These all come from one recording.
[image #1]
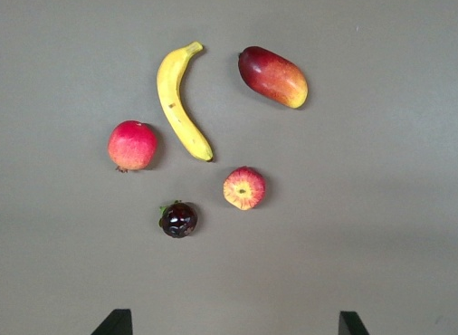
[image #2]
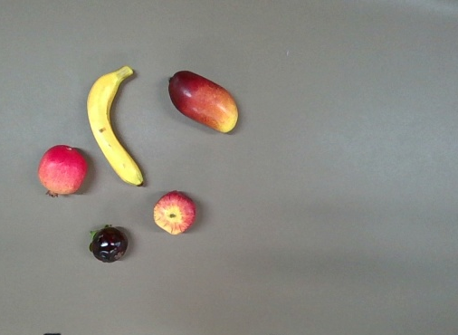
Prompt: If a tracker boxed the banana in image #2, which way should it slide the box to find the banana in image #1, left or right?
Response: right

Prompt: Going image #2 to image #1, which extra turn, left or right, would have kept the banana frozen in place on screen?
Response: right

